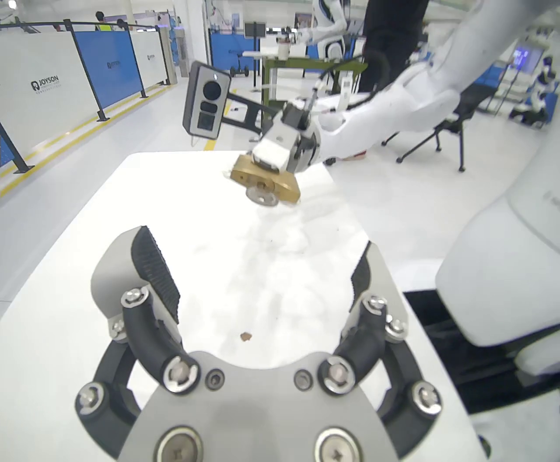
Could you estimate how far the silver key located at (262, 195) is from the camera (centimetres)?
approximately 13.7 centimetres
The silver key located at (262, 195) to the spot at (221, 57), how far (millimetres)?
approximately 6568 millimetres
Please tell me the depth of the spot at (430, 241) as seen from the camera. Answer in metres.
approximately 1.311 metres
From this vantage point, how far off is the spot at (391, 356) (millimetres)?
approximately 78 millimetres
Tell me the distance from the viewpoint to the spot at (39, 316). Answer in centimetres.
approximately 26.4 centimetres
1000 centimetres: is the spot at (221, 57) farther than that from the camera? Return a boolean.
false
